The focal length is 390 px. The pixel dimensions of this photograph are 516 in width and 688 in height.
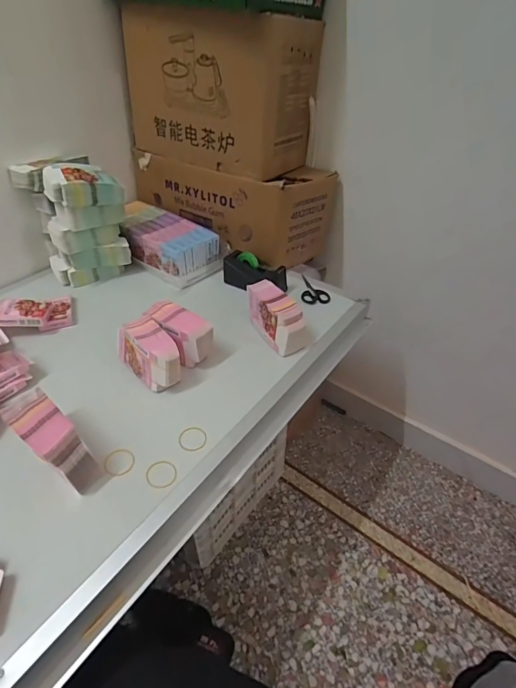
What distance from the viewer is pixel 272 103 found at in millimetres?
851

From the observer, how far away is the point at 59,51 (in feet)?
3.183

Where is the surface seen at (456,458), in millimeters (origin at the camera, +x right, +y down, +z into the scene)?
(710, 411, 1411)

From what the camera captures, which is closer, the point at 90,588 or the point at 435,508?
the point at 90,588

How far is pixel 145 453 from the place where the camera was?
0.607 meters

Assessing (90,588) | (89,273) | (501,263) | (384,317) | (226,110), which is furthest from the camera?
(384,317)

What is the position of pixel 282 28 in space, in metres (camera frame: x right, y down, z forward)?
(0.048, -0.628, 0.784)

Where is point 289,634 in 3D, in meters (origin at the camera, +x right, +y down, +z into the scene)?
(0.081, 0.744, 1.009)

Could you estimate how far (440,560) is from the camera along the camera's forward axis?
118.5 cm

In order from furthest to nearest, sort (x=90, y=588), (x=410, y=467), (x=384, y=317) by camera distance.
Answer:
(x=410, y=467) → (x=384, y=317) → (x=90, y=588)

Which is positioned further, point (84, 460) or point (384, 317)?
point (384, 317)

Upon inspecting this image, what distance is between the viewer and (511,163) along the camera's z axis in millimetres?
511

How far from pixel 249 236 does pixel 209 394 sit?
1.542 feet

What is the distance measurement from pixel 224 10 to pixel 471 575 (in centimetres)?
154.6

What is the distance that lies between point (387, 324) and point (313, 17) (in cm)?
85.2

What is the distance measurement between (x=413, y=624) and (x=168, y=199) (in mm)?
1328

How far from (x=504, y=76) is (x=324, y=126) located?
0.617m

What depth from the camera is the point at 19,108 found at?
39.72 inches

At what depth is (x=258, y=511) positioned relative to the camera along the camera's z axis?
125.7 centimetres

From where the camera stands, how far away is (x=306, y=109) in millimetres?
983

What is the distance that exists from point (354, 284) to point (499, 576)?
97.1cm

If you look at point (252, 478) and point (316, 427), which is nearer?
point (252, 478)

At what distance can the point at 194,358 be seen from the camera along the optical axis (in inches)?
28.59
